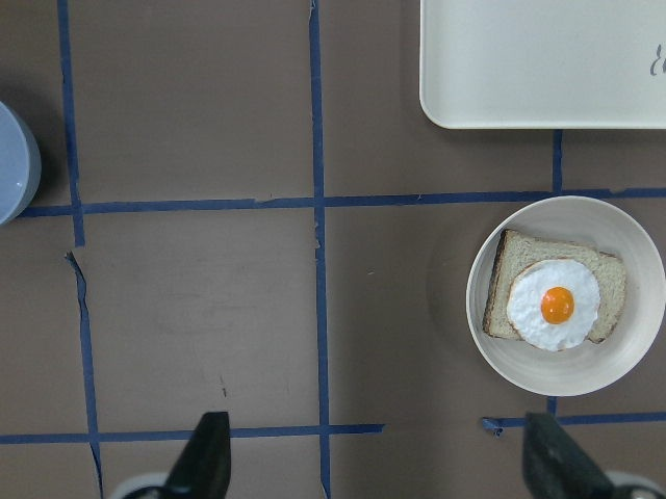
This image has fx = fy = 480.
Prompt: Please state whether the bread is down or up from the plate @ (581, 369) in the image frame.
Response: Up.

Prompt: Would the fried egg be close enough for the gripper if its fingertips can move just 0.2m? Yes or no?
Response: No.

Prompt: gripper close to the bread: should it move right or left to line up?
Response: Right.

